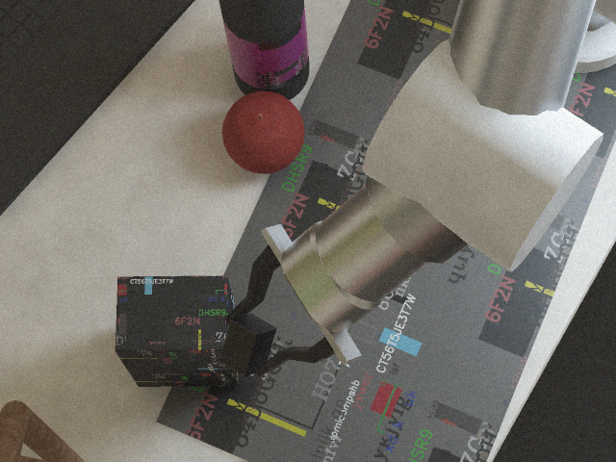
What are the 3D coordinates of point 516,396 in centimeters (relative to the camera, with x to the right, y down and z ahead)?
(19.5, 15.4, 151.7)

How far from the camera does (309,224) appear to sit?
1.572m

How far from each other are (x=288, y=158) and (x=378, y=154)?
1.613ft

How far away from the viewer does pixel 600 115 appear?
5.230 ft

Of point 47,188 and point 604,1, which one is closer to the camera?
point 604,1

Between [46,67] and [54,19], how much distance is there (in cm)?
5.2

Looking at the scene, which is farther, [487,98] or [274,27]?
[274,27]

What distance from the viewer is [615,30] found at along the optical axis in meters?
1.582

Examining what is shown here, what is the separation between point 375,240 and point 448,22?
1.895 ft

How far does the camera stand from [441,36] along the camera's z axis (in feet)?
5.331

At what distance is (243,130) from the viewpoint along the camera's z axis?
5.015 ft

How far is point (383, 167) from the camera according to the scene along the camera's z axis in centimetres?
106.3

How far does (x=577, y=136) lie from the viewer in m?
1.037

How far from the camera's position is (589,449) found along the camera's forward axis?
7.323 feet

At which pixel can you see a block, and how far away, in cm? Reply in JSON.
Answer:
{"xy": [247, 344], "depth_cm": 120.7}

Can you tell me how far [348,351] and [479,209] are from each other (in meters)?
0.184

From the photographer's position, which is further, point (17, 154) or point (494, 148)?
point (17, 154)

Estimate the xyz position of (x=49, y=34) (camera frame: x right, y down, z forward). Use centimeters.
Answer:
(-25.9, -19.7, 162.9)
